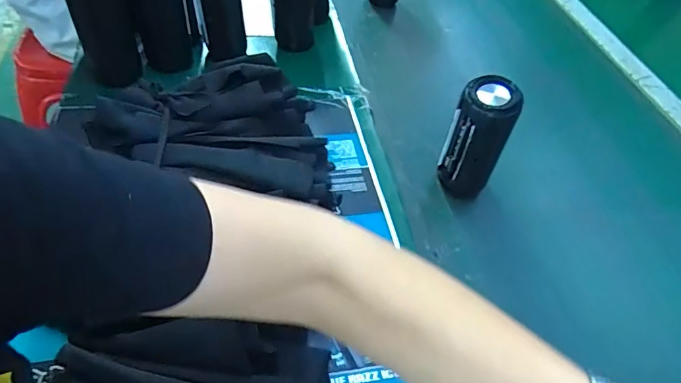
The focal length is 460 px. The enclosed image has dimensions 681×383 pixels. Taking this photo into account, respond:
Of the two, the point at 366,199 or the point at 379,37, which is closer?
the point at 366,199

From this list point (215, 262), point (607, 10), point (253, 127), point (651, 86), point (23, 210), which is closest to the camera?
point (23, 210)

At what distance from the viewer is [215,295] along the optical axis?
237mm

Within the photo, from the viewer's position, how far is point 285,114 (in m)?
0.50

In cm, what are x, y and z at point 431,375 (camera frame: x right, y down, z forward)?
(5.6, 11.3, 28.5)

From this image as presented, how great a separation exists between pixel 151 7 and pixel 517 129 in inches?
20.84

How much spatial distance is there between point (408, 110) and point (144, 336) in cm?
50.3

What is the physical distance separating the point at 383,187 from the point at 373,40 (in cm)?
32.5

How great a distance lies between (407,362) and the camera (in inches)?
11.28

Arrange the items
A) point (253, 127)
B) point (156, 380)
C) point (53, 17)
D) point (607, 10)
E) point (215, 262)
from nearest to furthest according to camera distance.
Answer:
point (215, 262) → point (156, 380) → point (253, 127) → point (53, 17) → point (607, 10)

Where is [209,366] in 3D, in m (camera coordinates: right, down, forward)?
(-0.096, 0.129, 0.342)

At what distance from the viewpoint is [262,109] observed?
1.587ft

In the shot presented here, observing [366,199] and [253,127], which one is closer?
[253,127]

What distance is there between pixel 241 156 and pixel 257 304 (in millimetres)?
224

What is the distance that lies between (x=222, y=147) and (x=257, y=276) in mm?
232

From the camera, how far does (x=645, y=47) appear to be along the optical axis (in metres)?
1.20

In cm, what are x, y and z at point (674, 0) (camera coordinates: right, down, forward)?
(79.2, -45.3, 110.0)

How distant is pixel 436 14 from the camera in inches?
34.93

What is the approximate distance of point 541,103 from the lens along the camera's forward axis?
0.72 meters

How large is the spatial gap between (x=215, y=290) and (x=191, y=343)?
145 millimetres

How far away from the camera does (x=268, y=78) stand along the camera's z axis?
0.49 m

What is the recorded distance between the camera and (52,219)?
0.574ft

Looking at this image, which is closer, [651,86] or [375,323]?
[375,323]
